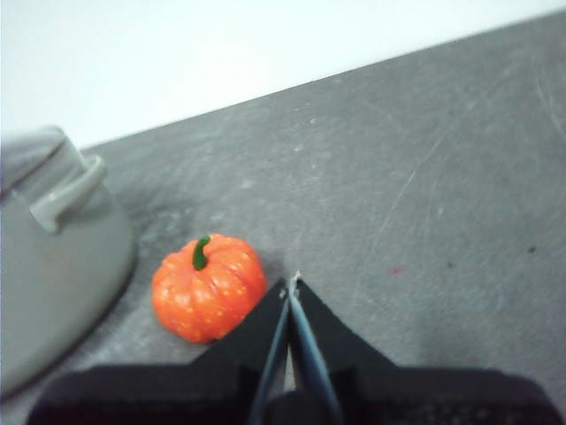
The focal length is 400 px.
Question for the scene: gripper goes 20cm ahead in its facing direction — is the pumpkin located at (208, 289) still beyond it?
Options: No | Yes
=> No
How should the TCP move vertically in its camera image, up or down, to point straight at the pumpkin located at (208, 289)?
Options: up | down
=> down
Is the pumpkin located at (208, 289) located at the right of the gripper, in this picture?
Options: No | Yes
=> No
